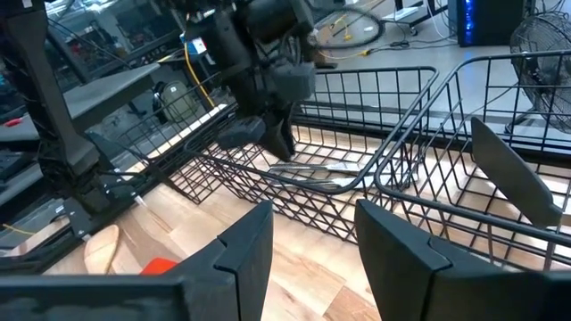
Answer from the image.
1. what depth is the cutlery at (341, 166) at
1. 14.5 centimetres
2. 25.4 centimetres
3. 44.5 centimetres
3
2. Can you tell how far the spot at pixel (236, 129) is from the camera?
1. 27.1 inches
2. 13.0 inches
2
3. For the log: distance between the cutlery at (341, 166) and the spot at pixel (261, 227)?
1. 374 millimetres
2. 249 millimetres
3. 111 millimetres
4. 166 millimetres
1
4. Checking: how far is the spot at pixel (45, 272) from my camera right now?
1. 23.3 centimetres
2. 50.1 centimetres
2
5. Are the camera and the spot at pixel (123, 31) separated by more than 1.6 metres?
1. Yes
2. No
1
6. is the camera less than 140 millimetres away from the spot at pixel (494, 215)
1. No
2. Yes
1
